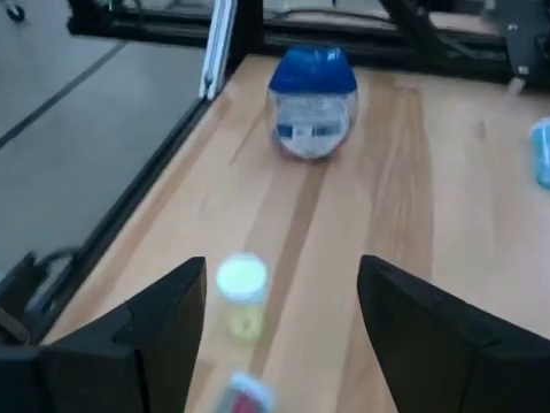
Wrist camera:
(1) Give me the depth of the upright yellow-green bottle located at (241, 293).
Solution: 7.3 inches
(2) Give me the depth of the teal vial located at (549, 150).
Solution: 12.1 inches
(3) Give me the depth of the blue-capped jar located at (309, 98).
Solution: 11.5 inches
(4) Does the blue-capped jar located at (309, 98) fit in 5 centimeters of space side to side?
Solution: no
